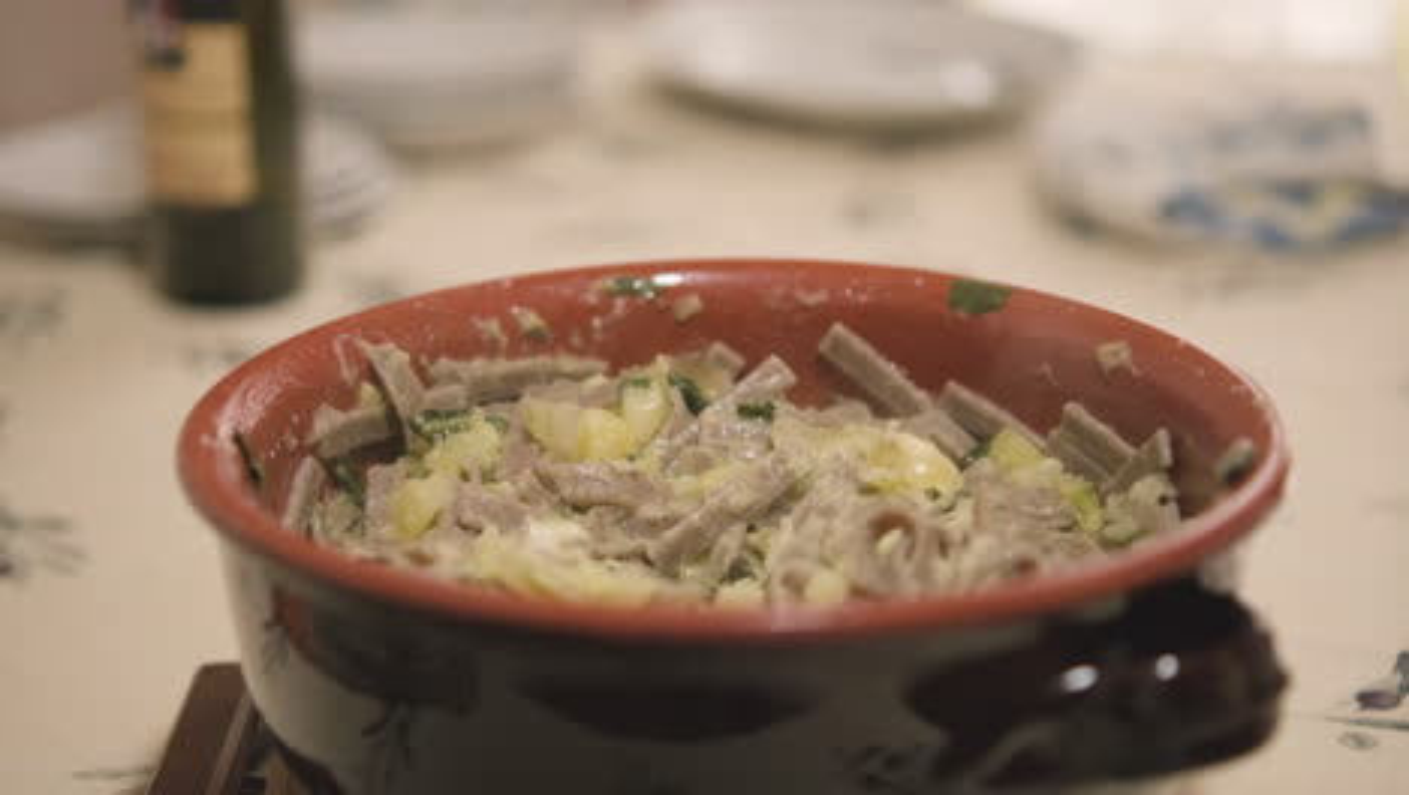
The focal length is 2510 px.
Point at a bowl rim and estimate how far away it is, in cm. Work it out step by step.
Location: (709, 618)
Opposite edges: (185, 492), (1250, 528)
Span in pixels = √((1250 - 185)² + (528 - 492)²) = 1066 px
True span ≈ 24.3 cm
Distance from the camera = focal length · true span / span in pixels = 2510 · 24.3 / 1066 = 57.2 cm
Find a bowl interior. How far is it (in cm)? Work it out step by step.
Location: (760, 323)
Opposite edges: (218, 386), (1265, 405)
Span in pixels = √((1265 - 218)² + (405 - 386)²) = 1047 px
True span ≈ 30.7 cm
Distance from the camera = focal length · true span / span in pixels = 2510 · 30.7 / 1047 = 73.6 cm
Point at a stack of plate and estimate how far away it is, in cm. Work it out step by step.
Location: (441, 70)
Opposite edges: (299, 61), (573, 76)
Span in pixels = √((573 - 299)² + (76 - 61)²) = 274 px
True span ≈ 15.0 cm
Distance from the camera = focal length · true span / span in pixels = 2510 · 15.0 / 274 = 137.4 cm
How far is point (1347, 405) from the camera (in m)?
1.01
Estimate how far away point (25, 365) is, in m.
1.05
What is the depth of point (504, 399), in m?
0.75
